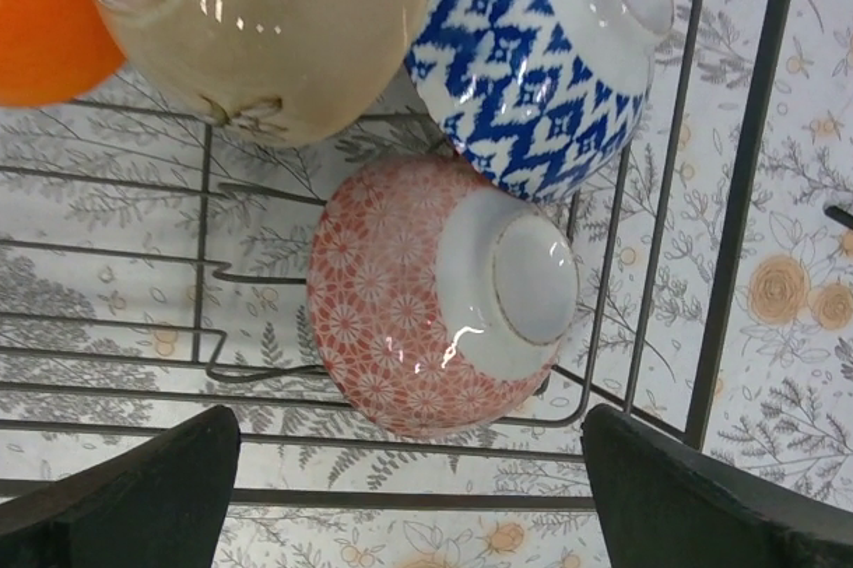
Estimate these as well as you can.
Input: Looking at this image, which object is farther from the gripper's fingertips: the pink patterned bowl at (442,265) or the orange bowl at (9,52)?
Output: The orange bowl.
Input: Based on the photo, which is closer to the gripper's fingertips: the beige bowl at (277,66) or the dish rack at (252,385)?
Output: The beige bowl.
